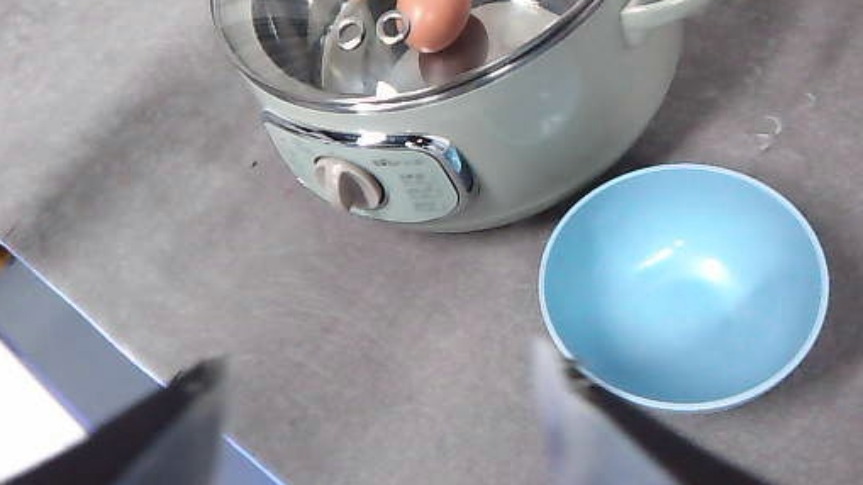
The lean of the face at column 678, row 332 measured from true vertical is 88 degrees.
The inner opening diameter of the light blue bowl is 10.9 centimeters.
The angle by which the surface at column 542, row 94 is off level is 82 degrees.
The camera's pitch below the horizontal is 57 degrees.
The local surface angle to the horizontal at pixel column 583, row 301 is 57 degrees.
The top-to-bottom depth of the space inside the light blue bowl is 4.7 centimeters.
